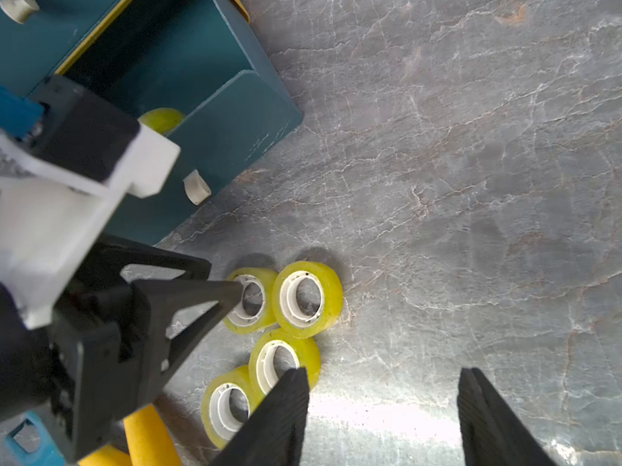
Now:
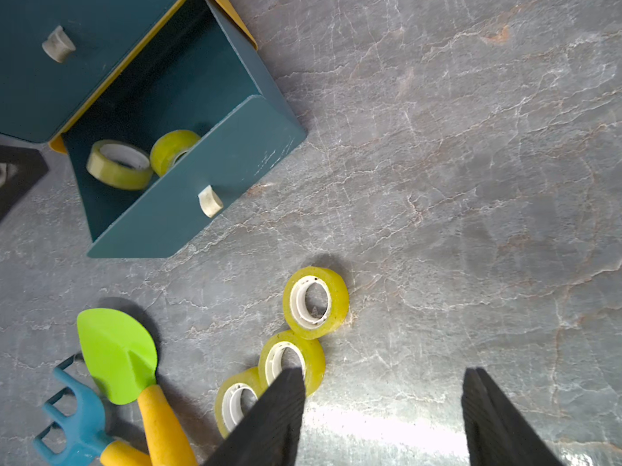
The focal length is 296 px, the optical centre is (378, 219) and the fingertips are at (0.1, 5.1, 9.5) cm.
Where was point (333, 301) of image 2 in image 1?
[326, 298]
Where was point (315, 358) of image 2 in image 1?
[310, 357]
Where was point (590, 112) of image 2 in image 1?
[611, 102]
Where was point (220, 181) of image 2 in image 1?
[207, 165]
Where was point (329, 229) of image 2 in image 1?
[326, 220]
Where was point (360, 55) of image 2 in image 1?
[363, 32]
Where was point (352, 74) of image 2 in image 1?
[353, 52]
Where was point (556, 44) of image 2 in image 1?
[577, 26]
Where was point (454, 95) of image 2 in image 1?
[465, 79]
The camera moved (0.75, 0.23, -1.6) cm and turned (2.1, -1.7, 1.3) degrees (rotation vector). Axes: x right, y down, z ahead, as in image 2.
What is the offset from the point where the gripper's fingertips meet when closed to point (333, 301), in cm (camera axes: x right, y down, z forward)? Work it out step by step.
Same point in image 1: (326, 298)
Lens distortion: small
Corrected for the turn = (326, 298) rotated by (-2.1, 1.7, -1.3) degrees = (336, 310)
Shift in y = 310 - 301 = 9 px, too small to triangulate
Estimated depth ≈ 21.6 cm
Right of the camera ≈ -3.3 cm
Down from the camera ≈ 5.6 cm
Offset = (right, down, depth) - fingertips = (-3.3, 5.6, 21.6) - (0.1, 5.1, 9.5) = (-3.4, 0.5, 12.1) cm
Between the fingers? no
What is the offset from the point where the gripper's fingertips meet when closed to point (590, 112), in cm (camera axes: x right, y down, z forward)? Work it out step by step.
Same point in image 1: (611, 102)
Lens distortion: small
Corrected for the turn = (611, 102) rotated by (-2.1, 1.7, -1.3) degrees = (619, 106)
Shift in x = 619 - 590 = 29 px
Pixels from centre = 619 - 378 = 241 px
Depth = (focal length * move right - pixels from centre * move ahead) / shift = (296 * 0.75 - 241 * (-1.6)) / 29 = (222 - (-385.6)) / 29 = 607.6 / 29 = 21.0 cm
Right of the camera ≈ 15.0 cm
Down from the camera ≈ -7.1 cm
Offset = (right, down, depth) - fingertips = (15.0, -7.1, 21.0) - (0.1, 5.1, 9.5) = (14.9, -12.2, 11.5) cm
Between the fingers? no
